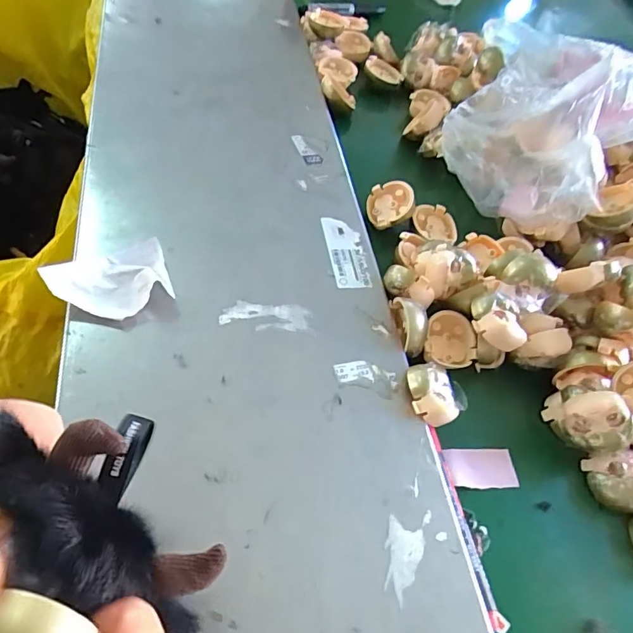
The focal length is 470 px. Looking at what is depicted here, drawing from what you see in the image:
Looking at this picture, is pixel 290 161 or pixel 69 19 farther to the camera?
pixel 69 19

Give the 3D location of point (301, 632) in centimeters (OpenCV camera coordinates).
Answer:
(-0.8, 16.7, 25.1)

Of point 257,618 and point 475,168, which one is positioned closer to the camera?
point 257,618

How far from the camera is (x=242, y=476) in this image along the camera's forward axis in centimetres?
28.7

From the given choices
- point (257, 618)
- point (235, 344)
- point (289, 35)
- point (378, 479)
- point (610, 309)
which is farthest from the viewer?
point (289, 35)

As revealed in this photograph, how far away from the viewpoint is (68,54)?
2.670 feet

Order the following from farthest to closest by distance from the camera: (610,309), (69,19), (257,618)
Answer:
(69,19)
(610,309)
(257,618)

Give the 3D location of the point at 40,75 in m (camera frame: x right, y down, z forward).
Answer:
(-0.476, -0.417, 0.818)

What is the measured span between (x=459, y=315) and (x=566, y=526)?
0.572 feet

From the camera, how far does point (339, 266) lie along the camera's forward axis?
402mm

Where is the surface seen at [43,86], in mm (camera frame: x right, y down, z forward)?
(-475, -401, 825)

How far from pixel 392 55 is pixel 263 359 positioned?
0.48 meters

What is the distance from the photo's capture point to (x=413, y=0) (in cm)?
80.5

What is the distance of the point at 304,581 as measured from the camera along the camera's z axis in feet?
0.87

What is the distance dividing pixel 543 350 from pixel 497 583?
0.18m

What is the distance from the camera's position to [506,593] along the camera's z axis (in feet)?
1.01

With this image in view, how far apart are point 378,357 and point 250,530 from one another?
15.0 centimetres

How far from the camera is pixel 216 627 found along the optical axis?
246 mm

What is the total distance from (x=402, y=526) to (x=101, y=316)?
0.24 m

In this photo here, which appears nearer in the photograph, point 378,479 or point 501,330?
point 378,479

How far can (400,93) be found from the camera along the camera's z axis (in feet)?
1.99

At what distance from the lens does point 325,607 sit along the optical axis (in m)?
0.26

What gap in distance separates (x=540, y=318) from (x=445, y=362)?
8.4cm
